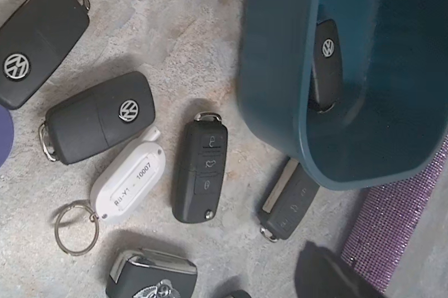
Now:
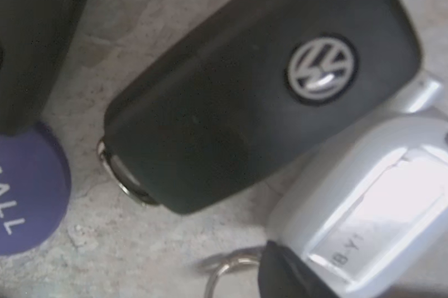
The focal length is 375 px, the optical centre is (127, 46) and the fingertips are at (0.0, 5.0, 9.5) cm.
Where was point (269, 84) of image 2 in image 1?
[114, 112]
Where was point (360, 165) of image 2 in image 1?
[132, 158]
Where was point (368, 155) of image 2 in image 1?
[135, 154]
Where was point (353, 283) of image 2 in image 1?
[121, 211]
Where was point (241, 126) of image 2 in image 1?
[103, 125]
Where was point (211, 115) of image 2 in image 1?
[92, 119]
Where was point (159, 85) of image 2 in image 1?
[75, 104]
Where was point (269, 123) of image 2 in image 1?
[110, 127]
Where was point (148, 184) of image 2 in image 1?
[58, 146]
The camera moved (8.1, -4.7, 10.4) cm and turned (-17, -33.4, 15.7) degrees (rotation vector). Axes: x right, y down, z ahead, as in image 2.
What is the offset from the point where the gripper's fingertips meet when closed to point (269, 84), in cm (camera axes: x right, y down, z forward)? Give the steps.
In image 1: (114, 112)
Lens distortion: small, but non-square pixels can throw off triangulation
Depth ≈ 7.3 cm
Right of the camera = (x - centre x) · depth / focal length = (269 - 127) · 7.3 / 375 = 2.8 cm
Down from the camera = (y - centre y) · depth / focal length = (84 - 46) · 7.3 / 375 = 0.7 cm
Offset = (right, down, depth) - fingertips = (2.8, 0.7, 7.3) - (0.0, 5.0, 9.5) = (2.8, -4.3, -2.2) cm
Would closing now pinch that exact spot? no
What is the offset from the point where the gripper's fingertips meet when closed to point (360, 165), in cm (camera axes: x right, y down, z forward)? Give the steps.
In image 1: (132, 158)
Lens distortion: small, but non-square pixels can throw off triangulation
Depth ≈ 8.5 cm
Right of the camera ≈ 5.3 cm
Down from the camera ≈ 2.5 cm
Offset = (right, down, depth) - fingertips = (5.3, 2.5, 8.5) - (0.0, 5.0, 9.5) = (5.3, -2.5, -1.0) cm
Would closing now pinch that exact spot? no
